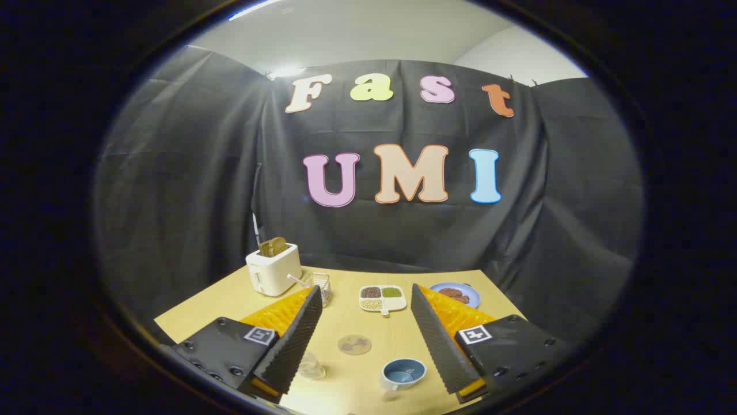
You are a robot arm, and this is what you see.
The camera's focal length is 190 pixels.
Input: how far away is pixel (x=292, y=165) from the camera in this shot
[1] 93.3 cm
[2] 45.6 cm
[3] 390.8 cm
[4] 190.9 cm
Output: 1
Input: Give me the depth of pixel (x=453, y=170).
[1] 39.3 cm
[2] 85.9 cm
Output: 2
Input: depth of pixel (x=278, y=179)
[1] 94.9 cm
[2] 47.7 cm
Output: 1
